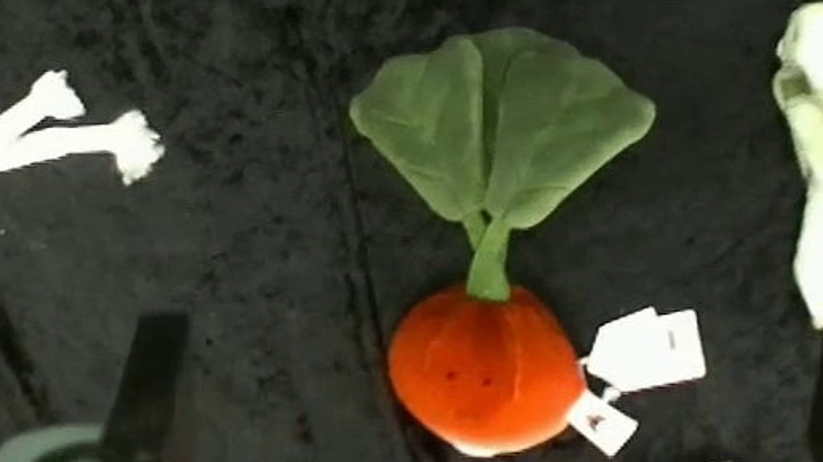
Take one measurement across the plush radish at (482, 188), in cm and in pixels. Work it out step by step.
True size ≈ 18.0 cm
Edge pixels: (421, 423), (524, 29)
Size in pixels = √((524 − 421)² + (423 − 29)²) = 407 px
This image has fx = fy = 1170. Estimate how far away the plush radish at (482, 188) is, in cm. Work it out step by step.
Distance = focal length × true size ÷ size in pixels = 1170 × 18.0 ÷ 407 = 51.7 cm
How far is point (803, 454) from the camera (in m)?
0.56
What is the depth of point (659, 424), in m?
0.56
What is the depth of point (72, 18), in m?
0.54
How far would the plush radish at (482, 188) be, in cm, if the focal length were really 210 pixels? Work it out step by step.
Distance = focal length × true size ÷ size in pixels = 210 × 18.0 ÷ 407 = 9.3 cm
